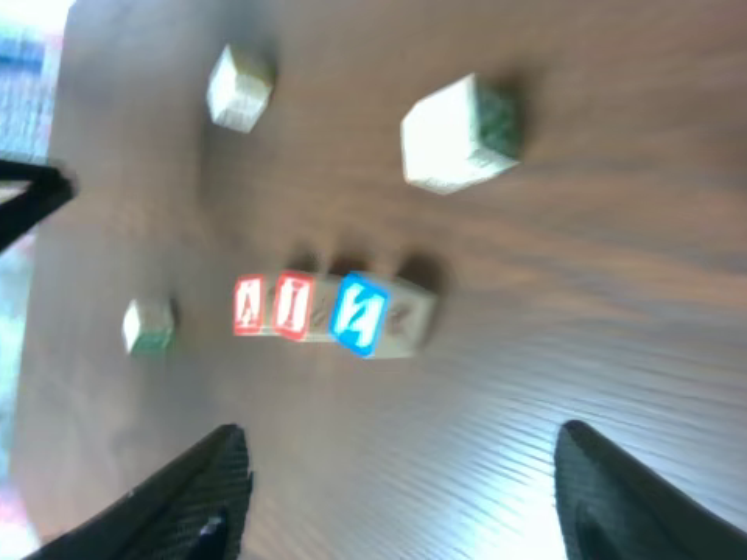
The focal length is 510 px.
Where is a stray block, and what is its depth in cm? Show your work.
Location: (148, 321)
Opposite edges: (148, 302), (148, 350)
Size in the image = 350 - 302 = 48 px
Real size: about 4.0 cm
Distance = focal length * real size / size in the image = 510 * 4.0 / 48 = 42.5 cm
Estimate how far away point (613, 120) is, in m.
0.182
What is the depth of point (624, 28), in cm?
18.1
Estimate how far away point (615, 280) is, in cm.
17.7
